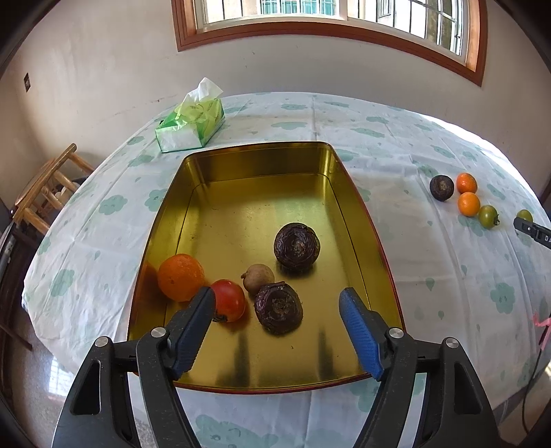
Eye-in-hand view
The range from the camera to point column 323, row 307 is 16 cm.
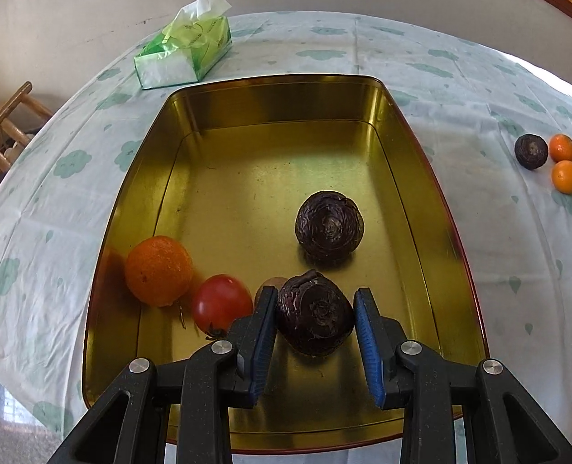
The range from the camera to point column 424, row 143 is 22 cm.
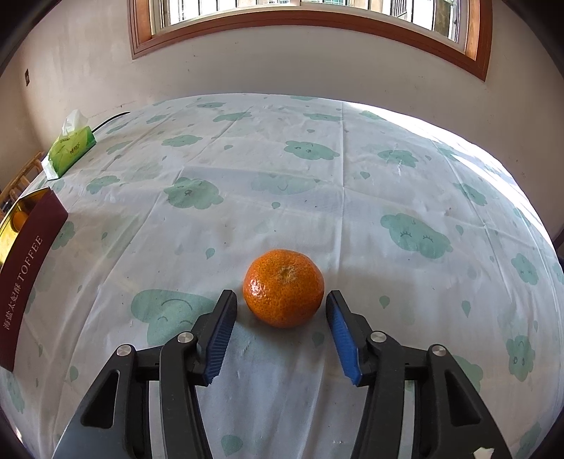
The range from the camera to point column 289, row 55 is 56 cm.
